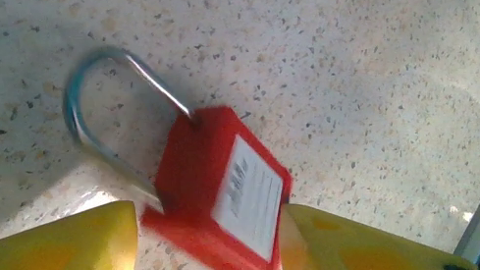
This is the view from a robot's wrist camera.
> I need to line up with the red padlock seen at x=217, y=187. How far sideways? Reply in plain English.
0.3 cm to the right or so.
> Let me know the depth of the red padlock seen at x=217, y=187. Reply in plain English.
10.8 cm.
